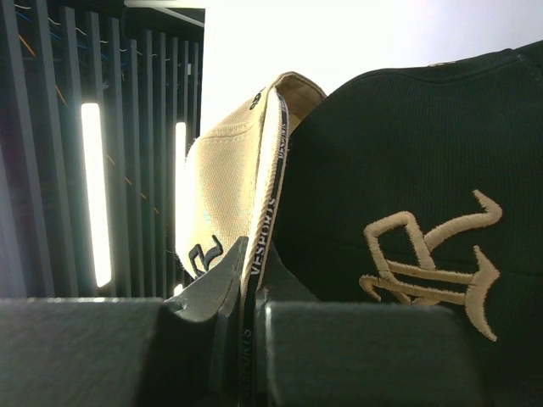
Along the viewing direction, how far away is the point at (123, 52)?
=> 6.9 ft
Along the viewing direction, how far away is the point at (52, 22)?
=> 5.4 ft
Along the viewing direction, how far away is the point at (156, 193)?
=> 8.8 ft
